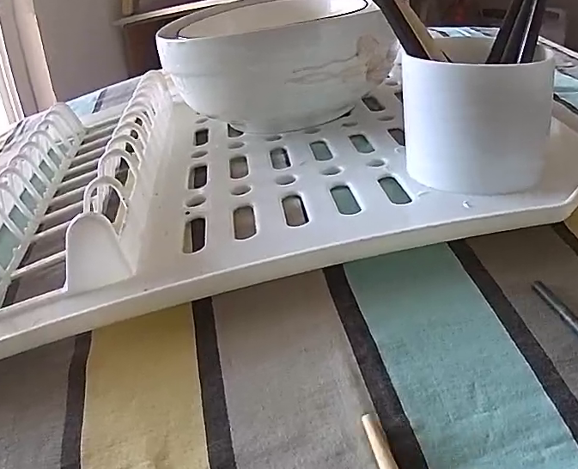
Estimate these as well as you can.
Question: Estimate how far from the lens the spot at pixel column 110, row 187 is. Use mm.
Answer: 243 mm.

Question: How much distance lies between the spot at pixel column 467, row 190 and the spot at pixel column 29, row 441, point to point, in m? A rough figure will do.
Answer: Around 0.20 m, point to point.

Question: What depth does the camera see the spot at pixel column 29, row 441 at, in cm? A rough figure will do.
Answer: Somewhere near 16 cm.

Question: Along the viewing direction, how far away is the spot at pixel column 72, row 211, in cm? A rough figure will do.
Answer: The depth is 29 cm.

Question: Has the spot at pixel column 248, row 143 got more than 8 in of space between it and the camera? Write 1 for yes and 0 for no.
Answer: 1

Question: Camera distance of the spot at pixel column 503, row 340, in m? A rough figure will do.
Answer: Approximately 0.16 m.

